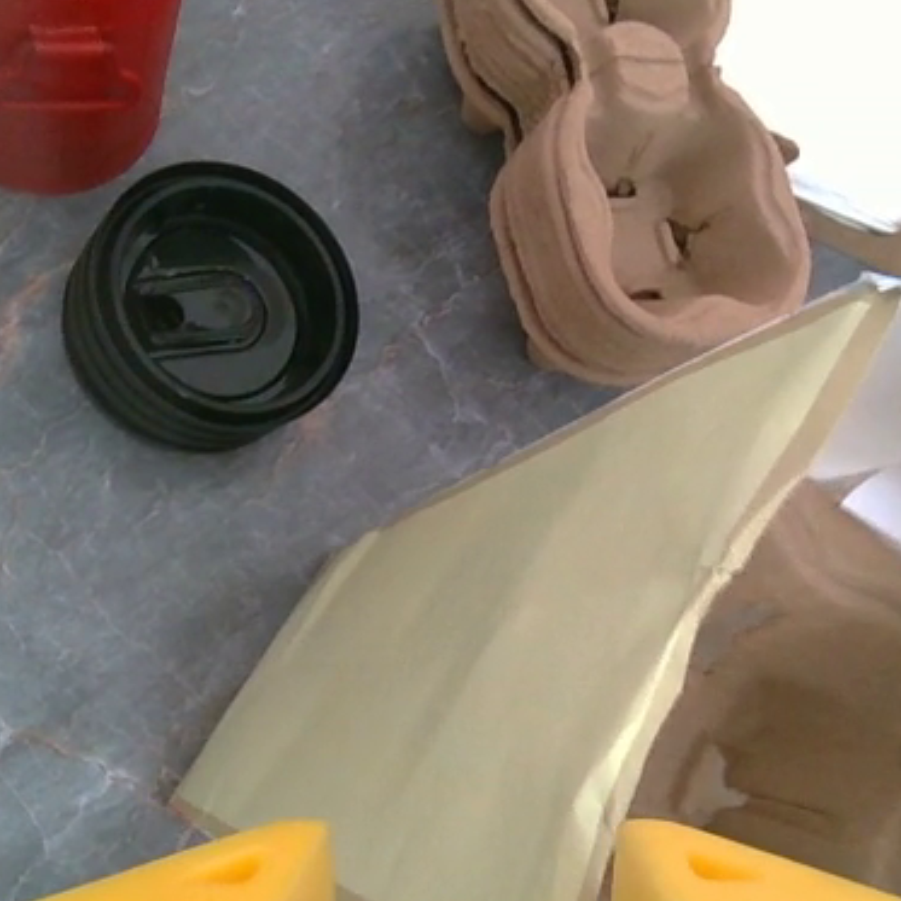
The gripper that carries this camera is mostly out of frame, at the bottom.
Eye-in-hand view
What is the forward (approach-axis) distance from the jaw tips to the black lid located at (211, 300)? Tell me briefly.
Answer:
Approx. 25.0 centimetres.
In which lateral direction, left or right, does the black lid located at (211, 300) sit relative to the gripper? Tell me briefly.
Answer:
Left, judging by the image.
